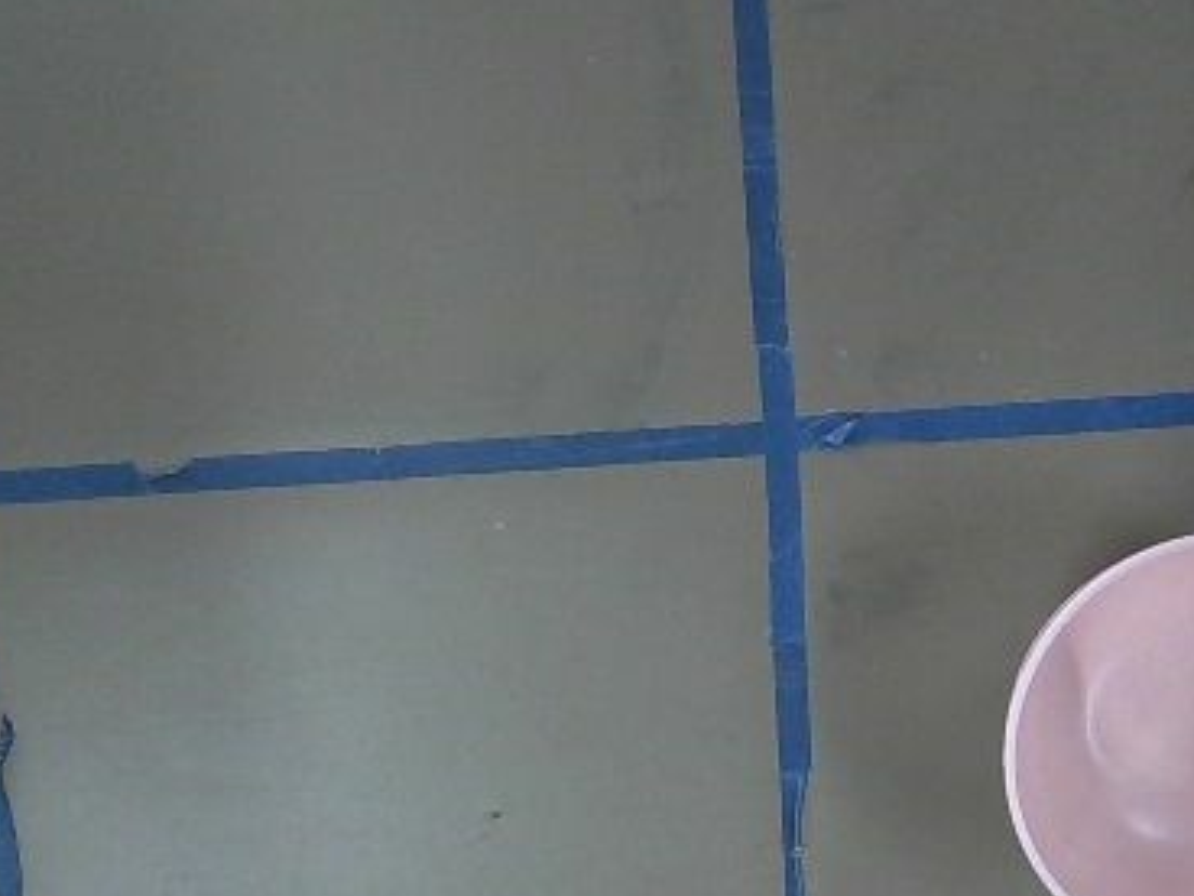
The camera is forty-four centimetres above the tabletop.
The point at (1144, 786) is zero centimetres above the tabletop.
